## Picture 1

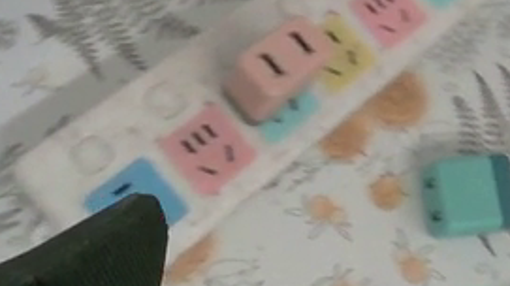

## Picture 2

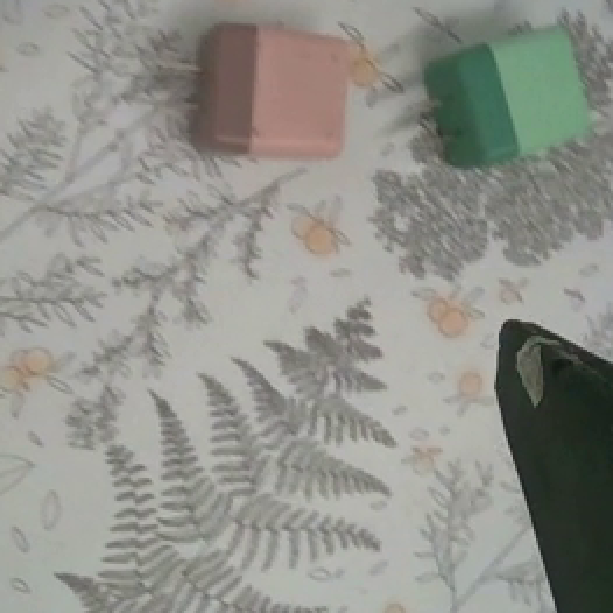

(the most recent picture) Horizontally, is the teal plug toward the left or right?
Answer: right
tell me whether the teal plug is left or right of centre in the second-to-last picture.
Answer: right
